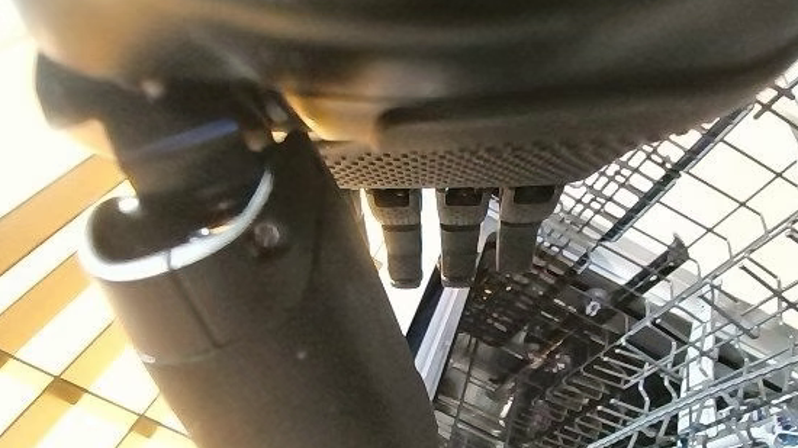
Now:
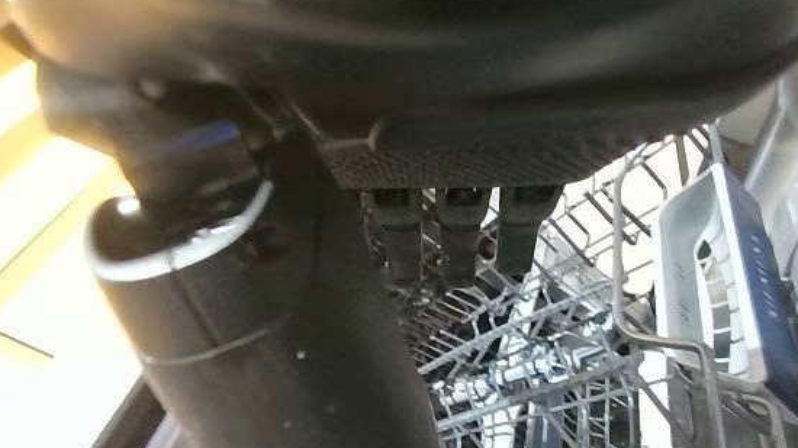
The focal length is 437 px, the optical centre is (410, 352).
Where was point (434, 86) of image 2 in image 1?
on the gripper
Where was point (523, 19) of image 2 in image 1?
on the gripper
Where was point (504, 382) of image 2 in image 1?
out of view
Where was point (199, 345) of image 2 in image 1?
on the gripper
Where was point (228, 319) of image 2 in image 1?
on the gripper
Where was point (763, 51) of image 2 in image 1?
on the gripper
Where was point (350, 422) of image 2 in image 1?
on the gripper
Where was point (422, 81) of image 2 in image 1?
on the gripper
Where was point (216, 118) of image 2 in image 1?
on the gripper
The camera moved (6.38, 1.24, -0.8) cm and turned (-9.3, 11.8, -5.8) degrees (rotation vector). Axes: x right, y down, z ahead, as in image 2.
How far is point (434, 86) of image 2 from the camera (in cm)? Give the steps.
Same point in image 1: it moves with the camera, so can't triangulate
Depth by eye: about 4.7 cm
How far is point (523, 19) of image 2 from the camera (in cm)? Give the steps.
Same point in image 1: it moves with the camera, so can't triangulate
Depth by eye: about 4.0 cm
